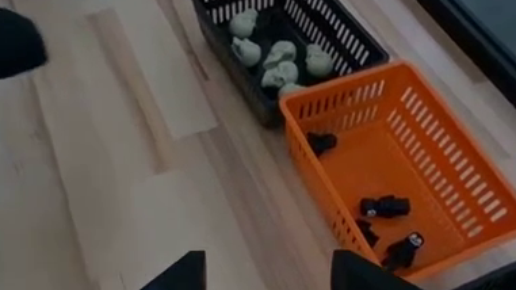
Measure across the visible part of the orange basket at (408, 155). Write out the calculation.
True span: about 15.4 cm
Opposite edges: (348, 76), (456, 265)
Span in the image = sqrt((456 - 348)^2 + (265 - 76)^2) = 218 px
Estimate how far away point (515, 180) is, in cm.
35.6
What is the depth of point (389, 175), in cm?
35.3
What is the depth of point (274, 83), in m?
0.38
